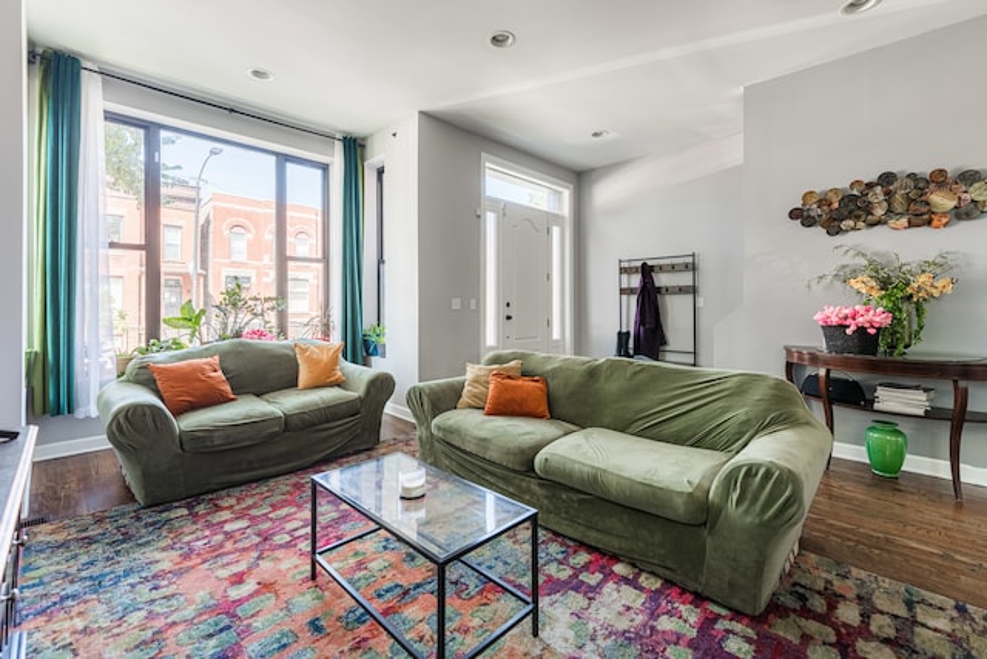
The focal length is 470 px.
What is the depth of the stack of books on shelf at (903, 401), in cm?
293.6
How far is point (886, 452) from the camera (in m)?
3.02
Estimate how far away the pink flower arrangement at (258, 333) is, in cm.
419.9
